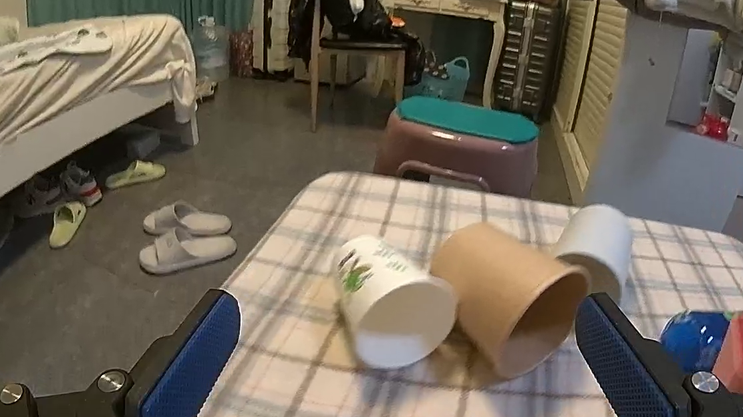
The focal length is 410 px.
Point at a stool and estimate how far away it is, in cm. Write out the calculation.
Position in the image: (472, 144)
Edge pixels: (384, 132), (536, 157)
Size in the image = √((536 − 384)² + (157 − 132)²) = 154 px
Real size ≈ 32.4 cm
Distance from the camera = focal length × real size / size in the image = 410 × 32.4 / 154 = 86.3 cm
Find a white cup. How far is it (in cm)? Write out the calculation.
Position in the image: (397, 309)
Edge pixels: (343, 315), (443, 280)
Size in the image = √((443 − 343)² + (315 − 280)²) = 106 px
Real size ≈ 6.7 cm
Distance from the camera = focal length × real size / size in the image = 410 × 6.7 / 106 = 25.9 cm
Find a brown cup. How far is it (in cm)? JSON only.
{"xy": [520, 297], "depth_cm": 22.7}
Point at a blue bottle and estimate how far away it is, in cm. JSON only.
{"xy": [694, 337], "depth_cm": 21.5}
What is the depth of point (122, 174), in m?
1.346
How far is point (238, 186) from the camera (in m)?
1.447
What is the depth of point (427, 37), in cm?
252.1
